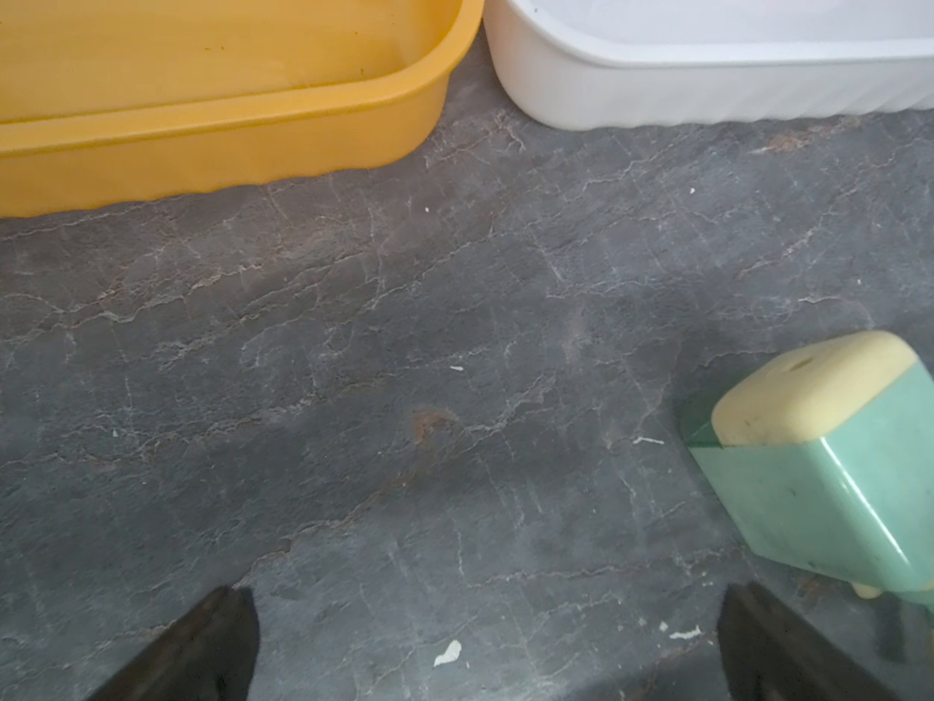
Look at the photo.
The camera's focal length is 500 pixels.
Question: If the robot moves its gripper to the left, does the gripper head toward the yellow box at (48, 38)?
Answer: Yes.

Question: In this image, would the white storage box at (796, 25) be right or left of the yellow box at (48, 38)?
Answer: right

